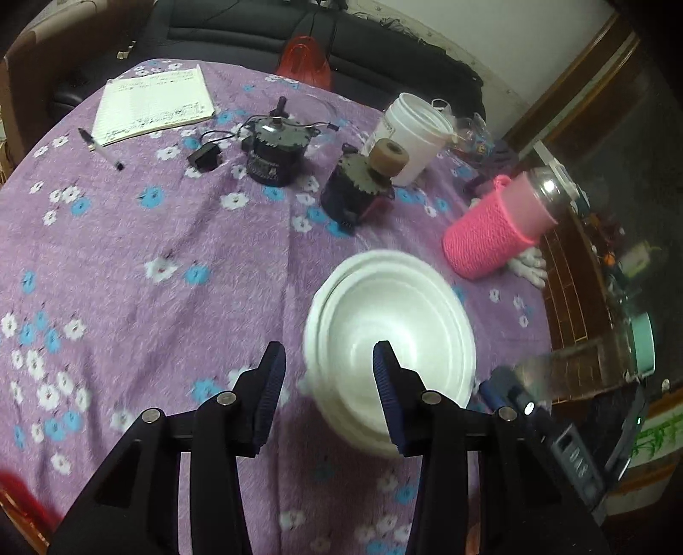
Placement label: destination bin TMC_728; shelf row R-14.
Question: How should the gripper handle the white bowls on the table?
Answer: It should grasp them gently by the rim so that they are not crushed or dented.

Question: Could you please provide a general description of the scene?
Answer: The photo shows a table covered with a floral cloth, viewed from above with two black gripper fingers at the lower edge. White bowls, dark motor-like devices, an open notebook, a pen, a white cup and bottles are arranged on the table. A dark padded seat is visible in the background.

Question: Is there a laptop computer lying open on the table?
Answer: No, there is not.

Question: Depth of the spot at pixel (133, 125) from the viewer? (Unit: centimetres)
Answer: 21.4 cm

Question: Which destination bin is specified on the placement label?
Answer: TMC_728

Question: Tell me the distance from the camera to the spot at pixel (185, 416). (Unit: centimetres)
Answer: 7.0 cm

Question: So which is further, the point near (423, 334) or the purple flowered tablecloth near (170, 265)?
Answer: The point near (423, 334)

